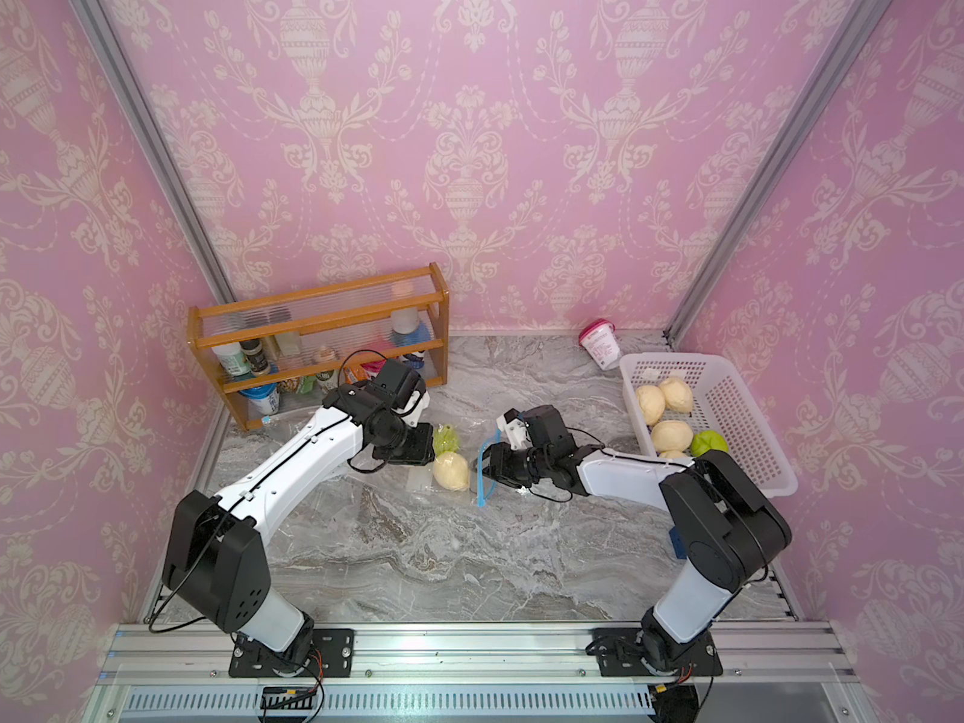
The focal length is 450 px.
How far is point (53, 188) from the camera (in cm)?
65.2
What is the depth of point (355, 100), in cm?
81.1
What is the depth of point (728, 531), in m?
0.475
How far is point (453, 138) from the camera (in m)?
0.862
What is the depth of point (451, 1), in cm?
70.0
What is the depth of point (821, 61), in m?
0.753
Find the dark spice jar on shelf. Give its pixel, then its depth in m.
(252, 347), 0.883 m
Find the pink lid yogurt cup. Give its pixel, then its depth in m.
(597, 335), 1.134 m
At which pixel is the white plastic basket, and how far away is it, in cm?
(722, 404), 102.9 cm
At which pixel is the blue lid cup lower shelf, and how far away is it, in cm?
(265, 398), 97.8 cm
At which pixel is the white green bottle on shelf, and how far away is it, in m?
(231, 357), 0.904 m
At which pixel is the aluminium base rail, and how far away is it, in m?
(541, 664), 0.750 m
